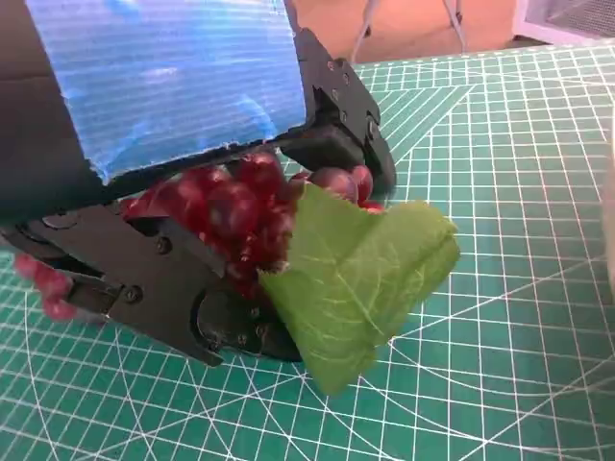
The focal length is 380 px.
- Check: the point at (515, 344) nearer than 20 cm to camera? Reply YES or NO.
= YES
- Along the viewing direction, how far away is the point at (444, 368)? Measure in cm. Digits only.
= 12.2
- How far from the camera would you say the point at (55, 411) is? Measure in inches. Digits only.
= 5.7
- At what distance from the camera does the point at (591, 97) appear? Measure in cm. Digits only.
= 19.5
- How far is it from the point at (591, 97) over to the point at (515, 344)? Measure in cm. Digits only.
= 15.3
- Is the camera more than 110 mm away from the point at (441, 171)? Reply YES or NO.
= YES
